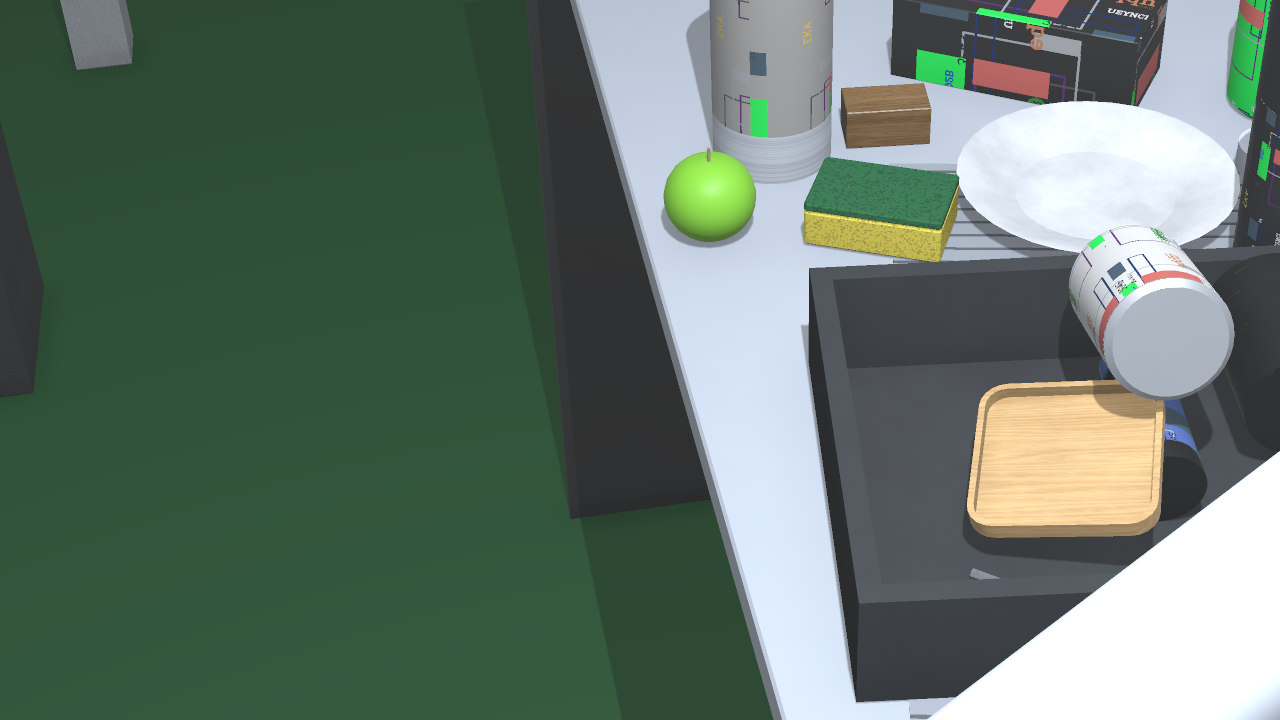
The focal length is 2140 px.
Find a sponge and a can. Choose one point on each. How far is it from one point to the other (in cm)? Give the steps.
Sponge: pixel (881, 209), depth ≈ 147.4 cm
Can: pixel (1150, 313), depth ≈ 120.5 cm
Gap across the image ≈ 14.4 cm
Depth gap = 147.4 − 120.5 = 26.9 cm
Straight-line distance = √(gap across the image² + depth gap²) = √(14.4² + 26.9²) = 30.5 cm
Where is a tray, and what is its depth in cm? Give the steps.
Pixel: (1066, 461)
Opposite edges: (973, 459), (1162, 459)
Apparent size = 1162 − 973 = 189 px
Physical size ≈ 11.0 cm
Depth = focal length × physical size / apparent size = 2140 × 11.0 / 189 = 124.6 cm
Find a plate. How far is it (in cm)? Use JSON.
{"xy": [1096, 174], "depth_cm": 155.1}
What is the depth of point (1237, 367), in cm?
128.3
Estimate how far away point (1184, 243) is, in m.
1.487
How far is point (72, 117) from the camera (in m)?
3.499
